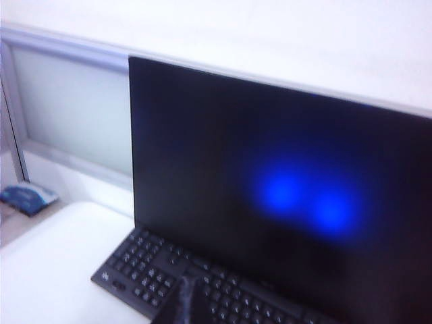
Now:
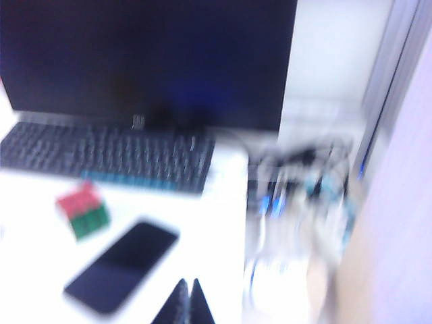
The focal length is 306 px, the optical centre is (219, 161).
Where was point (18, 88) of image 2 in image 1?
[147, 208]
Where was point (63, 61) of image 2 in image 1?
[202, 205]
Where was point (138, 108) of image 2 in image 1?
[270, 273]
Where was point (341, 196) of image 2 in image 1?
out of view
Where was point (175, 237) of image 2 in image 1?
out of view
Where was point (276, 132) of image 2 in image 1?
out of view
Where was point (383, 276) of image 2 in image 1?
out of view
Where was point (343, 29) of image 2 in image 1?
out of view
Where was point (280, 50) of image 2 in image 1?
out of view
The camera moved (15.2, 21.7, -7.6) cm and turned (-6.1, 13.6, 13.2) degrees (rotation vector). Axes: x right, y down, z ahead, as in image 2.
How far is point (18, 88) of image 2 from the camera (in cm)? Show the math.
Same point in image 1: (147, 208)
Lens distortion: small
Corrected for the turn = (147, 208) rotated by (6.1, -13.6, -13.2) degrees = (77, 203)
Disparity in y = 203 - 88 = 115 px
Pixels from centre = 203 - 161 = 42 px
Depth = (focal length * move down - pixels from centre * move ahead) / disparity = (306 * 21.7 - 42 * (-7.6)) / 115 = (6640.2 - (-319.2)) / 115 = 6959.4 / 115 = 60.5 cm
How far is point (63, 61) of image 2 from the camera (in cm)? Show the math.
Same point in image 1: (202, 205)
Lens distortion: small
Corrected for the turn = (202, 205) rotated by (6.1, -13.6, -13.2) degrees = (135, 185)
Disparity in y = 185 - 61 = 124 px
Pixels from centre = 185 - 161 = 24 px
Depth = (focal length * move down - pixels from centre * move ahead) / disparity = (306 * 21.7 - 24 * (-7.6)) / 124 = (6640.2 - (-182.4)) / 124 = 6822.6 / 124 = 55.0 cm
